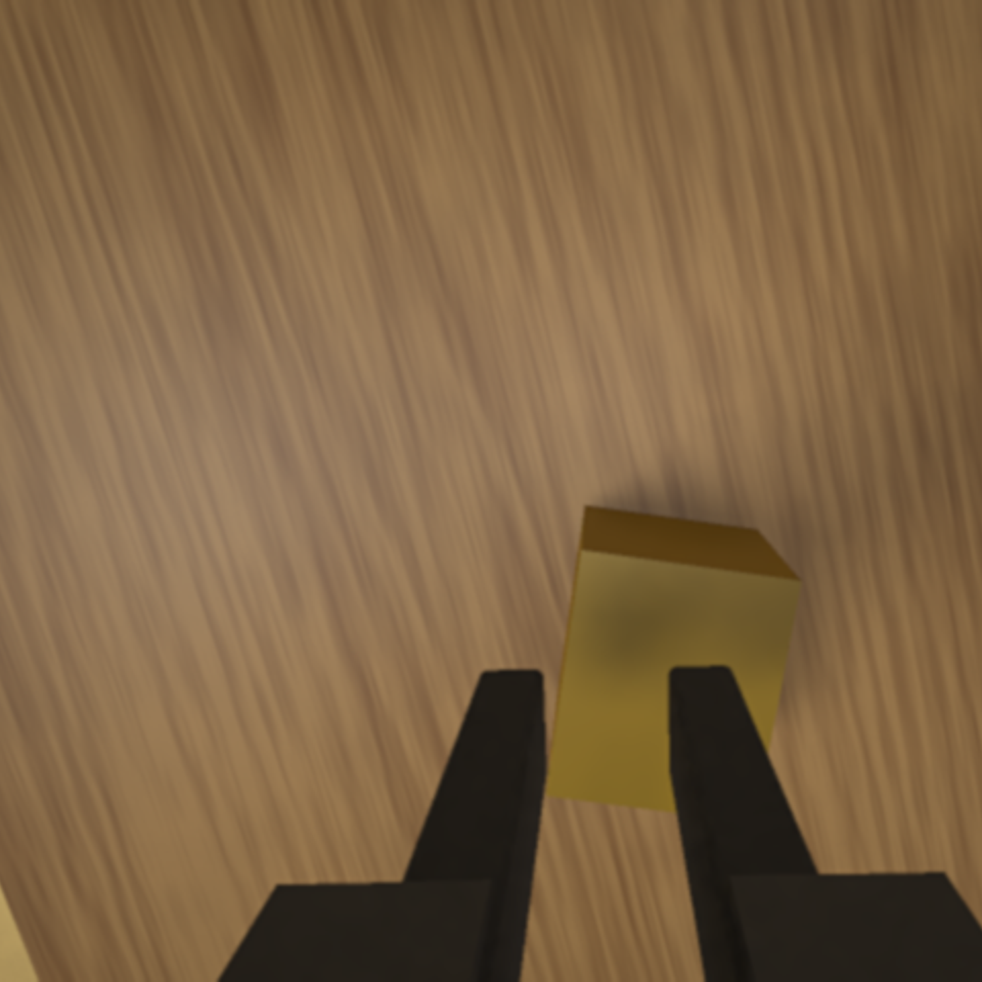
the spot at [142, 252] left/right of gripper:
Left.
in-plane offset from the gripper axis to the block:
Right: 1.0 centimetres, up: 0.7 centimetres.
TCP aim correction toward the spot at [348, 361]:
Left: 6.7 centimetres, up: 6.4 centimetres.
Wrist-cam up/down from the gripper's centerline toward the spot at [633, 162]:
Up.
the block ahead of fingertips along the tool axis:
3.4 centimetres.
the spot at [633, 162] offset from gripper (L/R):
Right: 0.7 centimetres.
